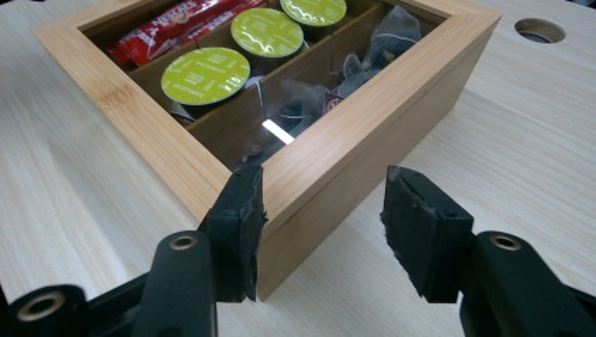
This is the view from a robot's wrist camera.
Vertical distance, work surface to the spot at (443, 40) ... 8.7 centimeters.
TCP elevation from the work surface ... 10.3 centimeters.
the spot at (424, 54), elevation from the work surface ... 8.7 centimeters.
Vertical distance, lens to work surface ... 19.9 centimeters.
